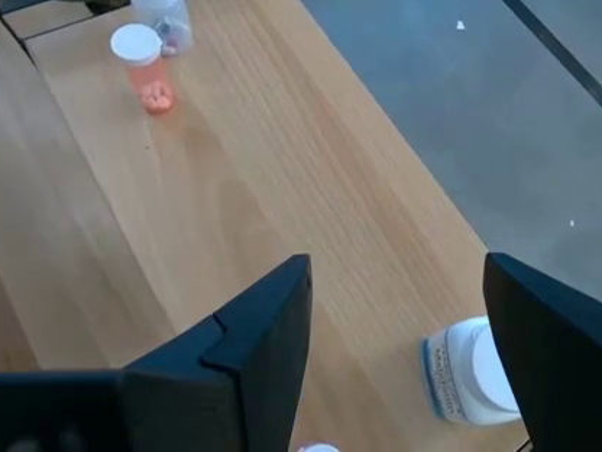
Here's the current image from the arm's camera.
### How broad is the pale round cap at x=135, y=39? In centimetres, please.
2.7 cm

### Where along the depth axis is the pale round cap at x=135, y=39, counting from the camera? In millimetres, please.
271 mm

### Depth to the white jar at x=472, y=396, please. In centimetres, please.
21.4 cm

